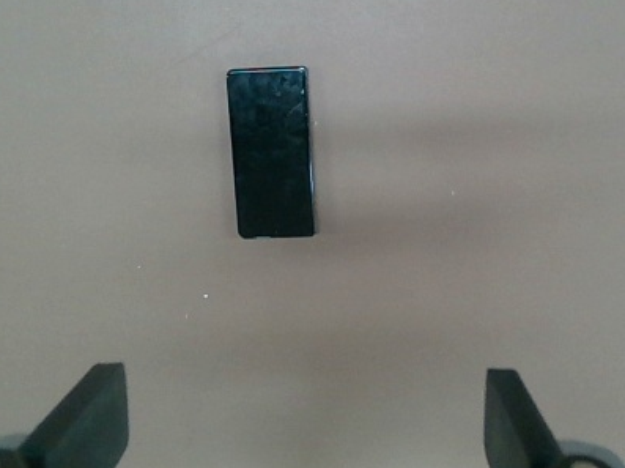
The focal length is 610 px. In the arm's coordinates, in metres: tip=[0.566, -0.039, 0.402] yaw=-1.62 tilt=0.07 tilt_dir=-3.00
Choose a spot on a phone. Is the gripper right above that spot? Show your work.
Phone: pixel (269, 98)
Going straight down, the gripper lands at: (330, 146)
Gap right in the image ~ -0.053 m
Gap up in the image ~ 0.044 m
Image right, in the arm's axes = (cos(yaw), sin(yaw)) = (cos(-1.62), sin(-1.62)) = (-0.049, -0.999)
Image up, in the arm's axes = (-sin(yaw), cos(yaw)) = (0.999, -0.049)
Move = gap right * image right + gap up * image up = -0.053 * (-0.049, -0.999) + 0.044 * (0.999, -0.049) = (0.047, 0.051) m
Goal = tip + move = (0.566, -0.039) + (0.047, 0.051) = (0.613, 0.012) m
Distance to move = sqrt(0.047**2 + 0.051**2) = 0.069 m
Lined up (within 0.02 m)? 0.069 >= 0.02, so no
